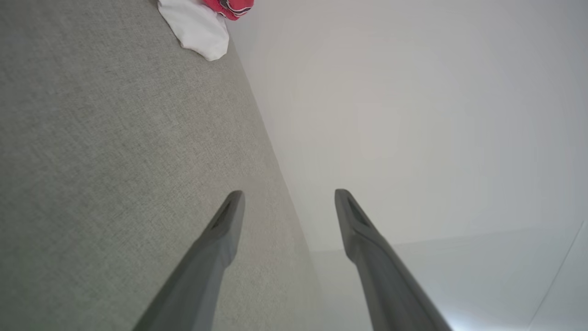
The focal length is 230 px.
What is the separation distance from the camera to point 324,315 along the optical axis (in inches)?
20.93

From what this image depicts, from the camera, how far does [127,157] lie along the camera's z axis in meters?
0.147

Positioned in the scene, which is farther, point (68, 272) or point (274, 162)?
point (274, 162)

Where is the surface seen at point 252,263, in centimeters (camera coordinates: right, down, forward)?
(-4.6, 12.0, 25.5)

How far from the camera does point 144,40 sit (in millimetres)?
176

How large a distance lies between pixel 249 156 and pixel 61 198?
0.198m

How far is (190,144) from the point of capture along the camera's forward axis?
0.201m

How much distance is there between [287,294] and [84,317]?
0.262 m

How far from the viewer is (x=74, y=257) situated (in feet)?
0.376

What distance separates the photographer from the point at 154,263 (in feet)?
0.503

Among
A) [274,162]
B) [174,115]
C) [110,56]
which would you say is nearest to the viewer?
[110,56]

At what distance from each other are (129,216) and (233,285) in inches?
4.94

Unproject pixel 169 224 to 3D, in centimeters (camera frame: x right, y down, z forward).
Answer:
(-9.3, 5.0, 16.8)

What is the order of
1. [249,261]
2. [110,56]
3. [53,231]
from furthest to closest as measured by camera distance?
[249,261] > [110,56] > [53,231]

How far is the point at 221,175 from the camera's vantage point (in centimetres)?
23.2

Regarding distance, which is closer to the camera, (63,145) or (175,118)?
(63,145)

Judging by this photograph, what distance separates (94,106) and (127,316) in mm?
131

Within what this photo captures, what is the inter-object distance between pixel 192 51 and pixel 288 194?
28.3cm

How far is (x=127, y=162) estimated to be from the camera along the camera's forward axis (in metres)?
0.147

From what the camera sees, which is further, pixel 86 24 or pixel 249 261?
pixel 249 261

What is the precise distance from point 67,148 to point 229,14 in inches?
8.28

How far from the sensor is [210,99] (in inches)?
9.55

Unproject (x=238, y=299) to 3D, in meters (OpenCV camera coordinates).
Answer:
(-0.055, 0.141, 0.222)
